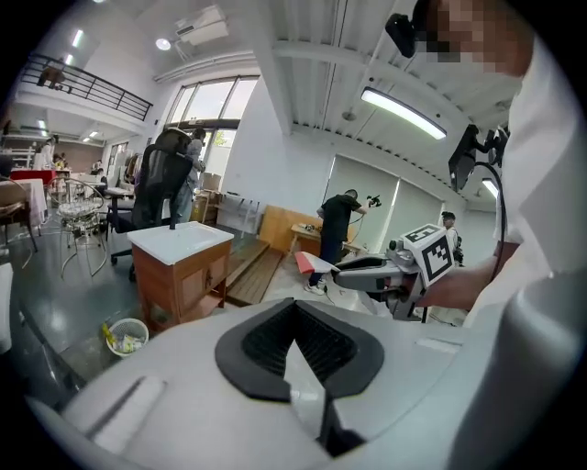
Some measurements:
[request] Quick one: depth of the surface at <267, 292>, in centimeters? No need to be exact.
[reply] 165 centimeters
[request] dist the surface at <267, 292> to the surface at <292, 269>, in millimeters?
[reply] 877 millimeters
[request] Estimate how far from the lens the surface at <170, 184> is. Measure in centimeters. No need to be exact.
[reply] 87 centimeters
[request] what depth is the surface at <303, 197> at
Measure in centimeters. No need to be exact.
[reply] 295 centimeters
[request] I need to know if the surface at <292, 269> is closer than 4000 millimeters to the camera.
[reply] yes
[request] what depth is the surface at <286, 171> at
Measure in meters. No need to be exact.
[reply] 2.87 meters
